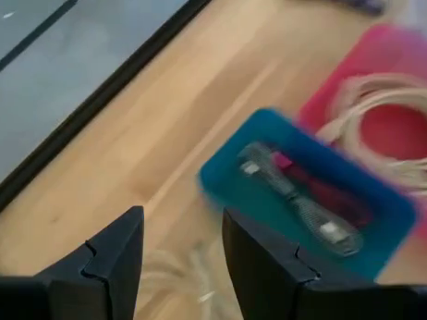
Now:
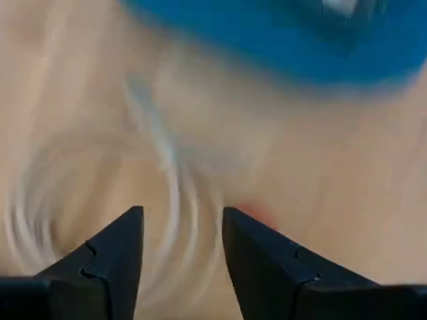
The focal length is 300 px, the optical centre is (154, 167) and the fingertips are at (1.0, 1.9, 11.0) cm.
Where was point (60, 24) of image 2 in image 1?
[163, 192]
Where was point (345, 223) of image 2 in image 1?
out of view
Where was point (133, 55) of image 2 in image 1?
[201, 226]
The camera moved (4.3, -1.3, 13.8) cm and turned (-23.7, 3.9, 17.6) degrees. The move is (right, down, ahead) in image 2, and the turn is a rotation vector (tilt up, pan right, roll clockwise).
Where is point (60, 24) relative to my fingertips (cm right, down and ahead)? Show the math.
Match in image 1: (163, 192)
Lens distortion: small
With the camera's turn undone = (163, 192) rotated by (23.7, -3.9, -17.6) degrees = (130, 65)
Parallax in x = 130 - 60 = 70 px
Pixels from centre = 130 - 154 = -24 px
Depth = (focal length × move right - pixels from centre × move ahead) / parallax = (300 × 4.3 - (-24) × 13.8) / 70 = (1290 - (-331.2)) / 70 = 1621.2 / 70 = 23.2 cm
Right of the camera = (x - centre x) × depth / focal length = (60 - 154) × 23.2 / 300 = -7.3 cm
Down from the camera = (y - centre y) × depth / focal length = (24 - 167) × 23.2 / 300 = -11.1 cm
From the fingertips = (right, down, depth) - fingertips = (-7.3, -11.1, 23.2) - (1.0, 1.9, 11.0) = (-8.3, -13.0, 12.2) cm
Between the fingers? no
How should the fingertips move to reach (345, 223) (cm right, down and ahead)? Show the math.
Match in image 1: out of view, so can't triangulate
Depth by eye ≈ 21.6 cm
Right of the camera ≈ 13.9 cm
Down from the camera ≈ 4.1 cm
From the fingertips = (right, down, depth) - fingertips = (13.9, 4.1, 21.6) - (1.0, 1.9, 11.0) = (12.9, 2.2, 10.6) cm
Between the fingers? no
